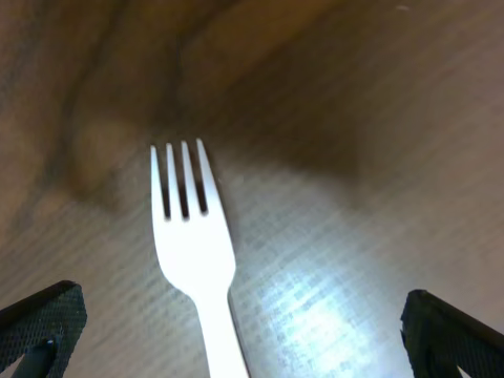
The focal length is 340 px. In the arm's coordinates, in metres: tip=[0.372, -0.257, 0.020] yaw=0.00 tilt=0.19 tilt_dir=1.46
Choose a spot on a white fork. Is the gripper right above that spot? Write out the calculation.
White fork: pixel (193, 243)
Going straight down, the gripper lands at: (238, 267)
Offset right in the image ~ -0.016 m
Offset up in the image ~ 0.010 m
Image right, in the arm's axes = (cos(yaw), sin(yaw)) = (cos(0.00), sin(0.00)) = (1.000, 0.000)
Image up, in the arm's axes = (-sin(yaw), cos(yaw)) = (0.000, 1.000)
Move = offset right * image right + offset up * image up = -0.016 * (1.000, 0.000) + 0.010 * (0.000, 1.000) = (-0.016, 0.010) m
Goal = tip + move = (0.372, -0.257) + (-0.016, 0.010) = (0.356, -0.247) m
Length of the move = sqrt((-0.016)**2 + 0.010**2) = 0.019 m
Lined up (within 0.02 m)? 0.019 < 0.02, so yes
